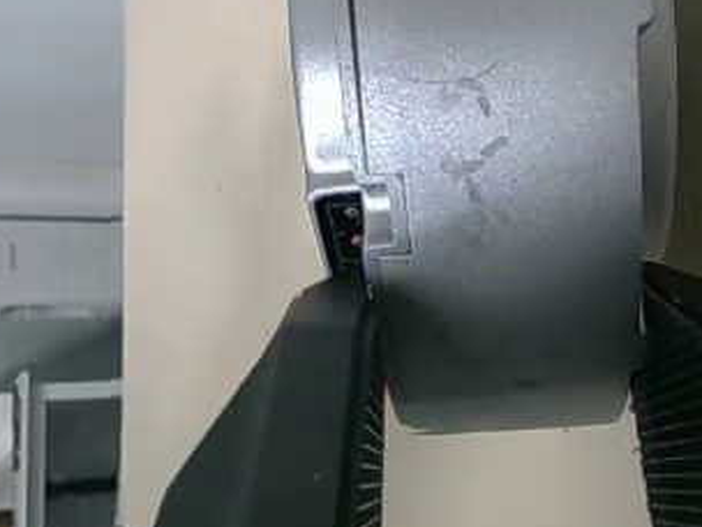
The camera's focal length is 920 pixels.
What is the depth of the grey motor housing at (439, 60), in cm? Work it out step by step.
True size: about 3.6 cm
Endpoints: (293, 70), (673, 45)
Size in the image = sqrt((673 - 293)^2 + (70 - 45)^2) = 381 px
Depth = focal length * true size / size in the image = 920 * 3.6 / 381 = 8.7 cm
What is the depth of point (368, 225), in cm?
8.4
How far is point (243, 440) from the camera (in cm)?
6.9
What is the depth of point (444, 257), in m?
0.083
